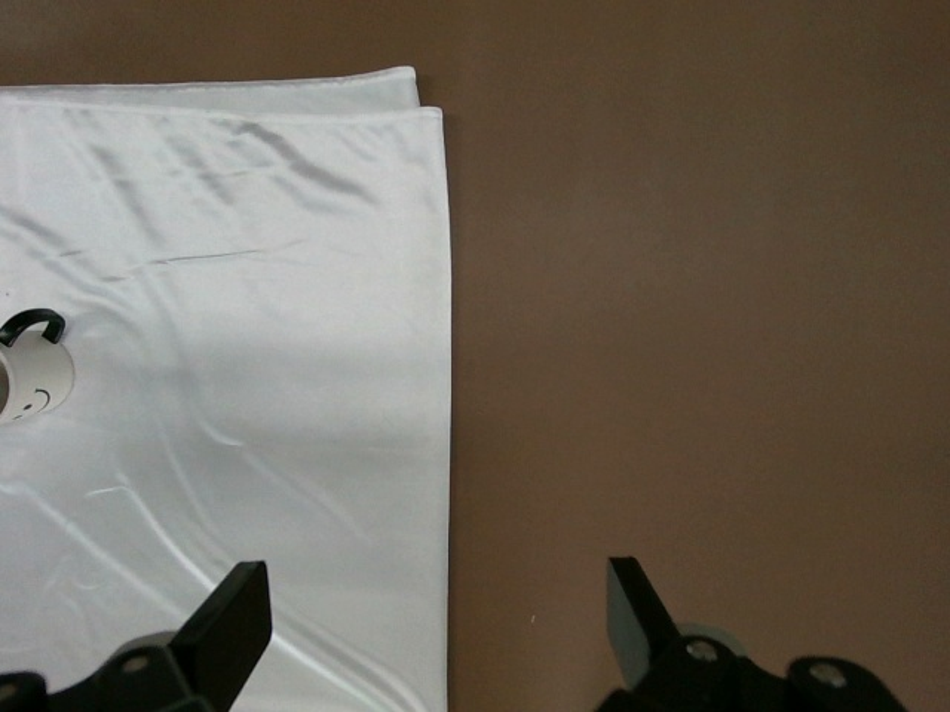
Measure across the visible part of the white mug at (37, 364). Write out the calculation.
Real span ≈ 10.2 cm
Endpoints: (37, 309), (37, 413)
Apparent span = 413 - 309 = 104 px
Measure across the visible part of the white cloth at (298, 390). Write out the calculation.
Real span ≈ 39.5 cm
Endpoints: (74, 390), (449, 390)
Apparent span = 449 - 74 = 375 px
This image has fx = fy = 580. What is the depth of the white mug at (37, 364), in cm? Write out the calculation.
Distance from the camera = focal length * real span / apparent span = 580 * 10.2 / 104 = 56.9 cm
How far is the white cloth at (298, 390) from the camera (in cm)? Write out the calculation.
Distance from the camera = focal length * real span / apparent span = 580 * 39.5 / 375 = 61.1 cm
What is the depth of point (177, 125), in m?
0.566
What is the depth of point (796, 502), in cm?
59.9
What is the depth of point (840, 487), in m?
0.596
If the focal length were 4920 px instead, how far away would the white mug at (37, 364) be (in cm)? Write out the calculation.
Distance from the camera = focal length * real span / apparent span = 4920 * 10.2 / 104 = 482.5 cm
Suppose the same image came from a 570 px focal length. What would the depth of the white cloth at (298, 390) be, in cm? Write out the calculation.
Distance from the camera = focal length * real span / apparent span = 570 * 39.5 / 375 = 60.0 cm
